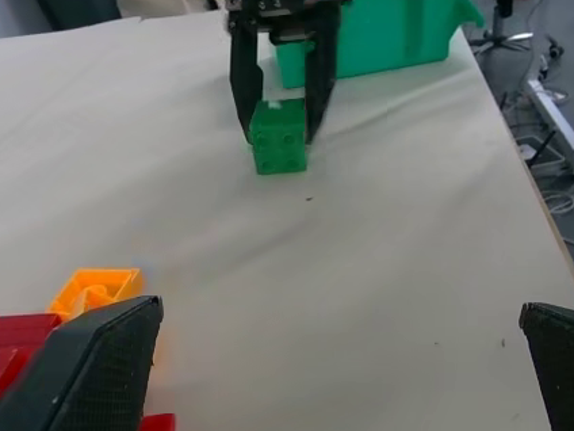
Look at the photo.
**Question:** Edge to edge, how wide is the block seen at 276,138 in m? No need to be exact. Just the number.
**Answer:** 0.03

